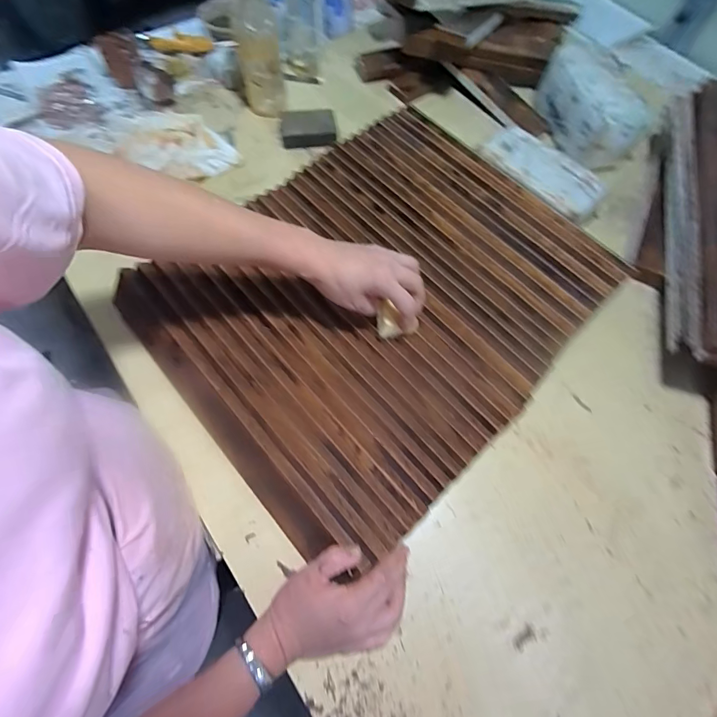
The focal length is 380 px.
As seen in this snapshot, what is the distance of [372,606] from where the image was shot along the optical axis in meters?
0.36

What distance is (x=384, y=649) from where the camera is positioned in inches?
15.09

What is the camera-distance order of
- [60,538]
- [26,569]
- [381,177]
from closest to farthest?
[26,569] → [60,538] → [381,177]

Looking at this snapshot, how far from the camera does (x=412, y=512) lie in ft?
1.26

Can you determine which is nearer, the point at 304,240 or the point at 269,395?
the point at 304,240

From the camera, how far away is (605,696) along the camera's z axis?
0.38m

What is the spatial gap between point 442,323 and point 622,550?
1.105ft

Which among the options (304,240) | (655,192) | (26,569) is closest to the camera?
(26,569)

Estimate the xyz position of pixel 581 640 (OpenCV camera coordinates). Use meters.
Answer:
(0.237, 0.300, 0.399)

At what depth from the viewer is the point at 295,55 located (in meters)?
0.78

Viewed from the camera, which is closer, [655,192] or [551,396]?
[551,396]

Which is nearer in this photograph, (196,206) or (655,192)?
(196,206)

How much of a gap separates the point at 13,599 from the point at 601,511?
0.54m

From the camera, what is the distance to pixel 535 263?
539 mm

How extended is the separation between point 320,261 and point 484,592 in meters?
0.40

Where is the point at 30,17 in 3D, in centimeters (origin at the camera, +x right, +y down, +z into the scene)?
(-83.7, -87.0, 95.5)

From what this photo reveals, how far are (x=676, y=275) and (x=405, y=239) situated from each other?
0.40 meters

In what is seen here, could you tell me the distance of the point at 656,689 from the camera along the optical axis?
0.38m

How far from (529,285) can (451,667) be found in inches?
18.22

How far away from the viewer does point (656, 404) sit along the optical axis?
513 mm

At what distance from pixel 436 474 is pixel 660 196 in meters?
0.64

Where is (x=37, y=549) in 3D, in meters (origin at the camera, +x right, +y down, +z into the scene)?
(-0.167, 0.099, 0.195)

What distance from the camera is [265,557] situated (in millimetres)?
410
